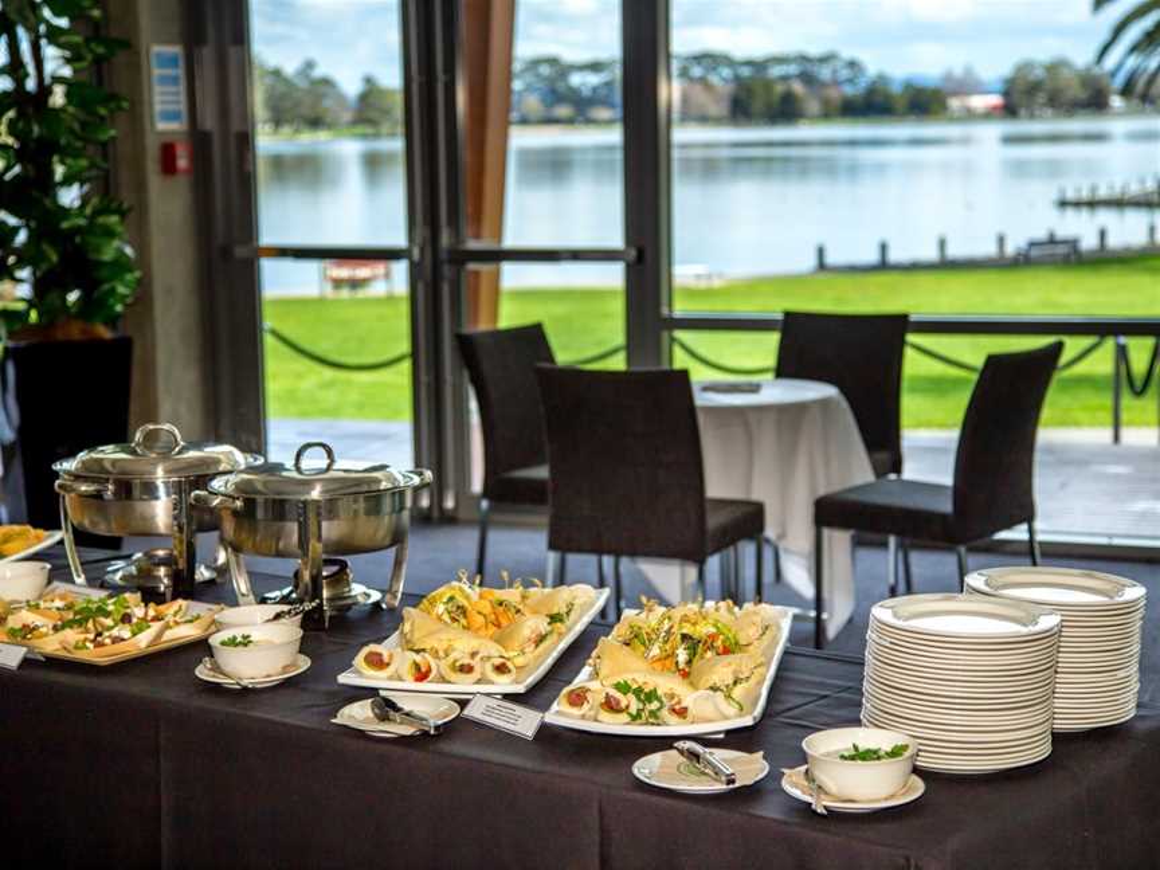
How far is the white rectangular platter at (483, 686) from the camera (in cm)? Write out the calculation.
Opposite edges: (338, 679), (602, 609)
Physical size ≈ 37.1 cm
Apparent size = sqrt((602 - 338)^2 + (679 - 609)^2) = 273 px
Focal length ≈ 1660 px
Distance from the camera = focal length * physical size / apparent size = 1660 * 37.1 / 273 = 225.6 cm
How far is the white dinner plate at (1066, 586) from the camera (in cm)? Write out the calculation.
Opposite edges: (965, 582), (1146, 591)
Physical size ≈ 24.9 cm
Apparent size = sqrt((1146 - 965)^2 + (591 - 582)^2) = 181 px
Distance from the camera = focal length * physical size / apparent size = 1660 * 24.9 / 181 = 228.4 cm
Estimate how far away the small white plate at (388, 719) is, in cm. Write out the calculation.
Opposite edges: (335, 713), (456, 717)
Physical size ≈ 15.8 cm
Apparent size = sqrt((456 - 335)^2 + (717 - 713)^2) = 121 px
Distance from the camera = focal length * physical size / apparent size = 1660 * 15.8 / 121 = 216.8 cm
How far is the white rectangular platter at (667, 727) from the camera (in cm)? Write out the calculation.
Opposite edges: (544, 719), (782, 658)
Physical size ≈ 30.4 cm
Apparent size = sqrt((782 - 544)^2 + (719 - 658)^2) = 246 px
Distance from the camera = focal length * physical size / apparent size = 1660 * 30.4 / 246 = 205.1 cm
